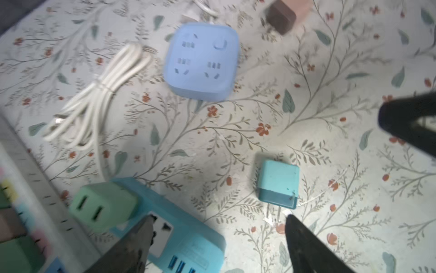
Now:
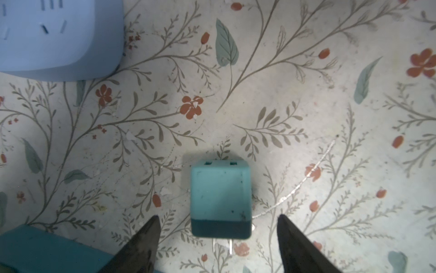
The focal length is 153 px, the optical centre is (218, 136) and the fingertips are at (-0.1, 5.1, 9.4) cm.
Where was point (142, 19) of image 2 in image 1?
[244, 79]
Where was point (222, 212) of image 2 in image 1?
[281, 188]
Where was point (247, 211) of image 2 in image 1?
[296, 190]
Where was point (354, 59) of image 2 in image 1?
[359, 126]
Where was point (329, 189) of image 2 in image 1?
[343, 198]
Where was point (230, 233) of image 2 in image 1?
[284, 202]
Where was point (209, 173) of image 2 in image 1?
[276, 164]
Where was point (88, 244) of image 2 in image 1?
[172, 201]
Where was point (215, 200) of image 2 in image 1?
[278, 180]
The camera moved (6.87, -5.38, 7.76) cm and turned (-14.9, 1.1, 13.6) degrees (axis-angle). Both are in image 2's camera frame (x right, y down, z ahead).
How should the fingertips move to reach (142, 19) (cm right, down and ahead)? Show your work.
Match in image 1: (244, 79)
Lens distortion: small
Without the rotation = (244, 79) rotated by (14.9, -1.1, -13.6) degrees = (223, 23)
Parallax in x = 223 - 142 = 81 px
Pixels from centre = 223 - 218 = 5 px
Depth = (focal length · move right - pixels from centre · move ahead) / parallax = (153 · 6.87 - 5 · 7.76) / 81 = (1051.11 - 38.8) / 81 = 1012.31 / 81 = 12.5 cm
Right of the camera ≈ -6.2 cm
Down from the camera ≈ -8.9 cm
From the fingertips = (right, down, depth) - fingertips = (-6.2, -8.9, 12.5) - (-0.1, 5.1, 9.4) = (-6.1, -14.0, 3.1) cm
Would closing now pinch that exact spot? no
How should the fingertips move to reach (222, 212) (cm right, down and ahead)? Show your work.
Match in image 1: (281, 188)
Lens distortion: small
Without the rotation = (281, 188) rotated by (14.9, -1.1, -13.6) degrees = (281, 132)
Parallax in y = 132 - 212 = -80 px
Pixels from centre = 132 - 136 = -4 px
Depth = (focal length · move down - pixels from centre · move ahead) / parallax = (153 · (-5.38) - (-4) · 7.76) / (-80) = (-823.14 - (-31.04)) / (-80) = -792.1 / (-80) = 9.9 cm
Right of the camera ≈ 0.3 cm
Down from the camera ≈ 4.6 cm
From the fingertips = (right, down, depth) - fingertips = (0.3, 4.6, 9.9) - (-0.1, 5.1, 9.4) = (0.4, -0.5, 0.5) cm
Would closing now pinch that exact spot? maybe
